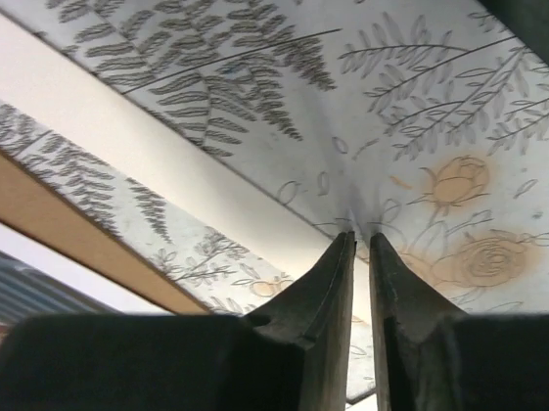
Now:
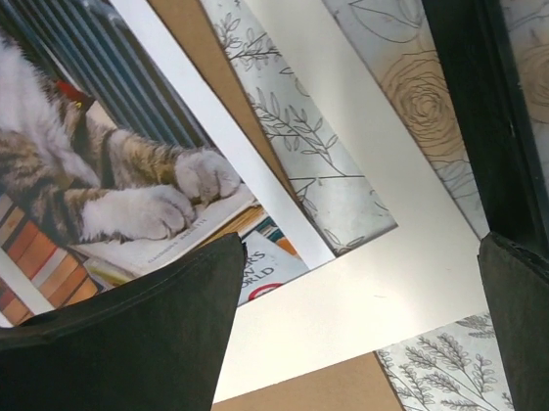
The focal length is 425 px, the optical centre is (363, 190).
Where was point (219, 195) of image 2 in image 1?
hidden
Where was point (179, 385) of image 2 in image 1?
on the gripper
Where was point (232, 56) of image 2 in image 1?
[177, 279]
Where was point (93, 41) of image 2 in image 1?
[5, 286]
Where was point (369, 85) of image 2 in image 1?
hidden
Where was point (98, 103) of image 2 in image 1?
hidden
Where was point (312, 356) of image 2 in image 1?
out of view
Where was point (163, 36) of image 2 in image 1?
[93, 275]
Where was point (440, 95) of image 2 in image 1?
hidden
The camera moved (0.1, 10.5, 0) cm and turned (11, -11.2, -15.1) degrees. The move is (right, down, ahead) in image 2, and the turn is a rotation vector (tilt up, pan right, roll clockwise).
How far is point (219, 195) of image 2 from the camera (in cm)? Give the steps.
In image 1: hidden, so can't triangulate
Estimated depth ≈ 19.9 cm
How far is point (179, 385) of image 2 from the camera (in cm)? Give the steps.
In image 1: it moves with the camera, so can't triangulate
Estimated depth ≈ 9.8 cm
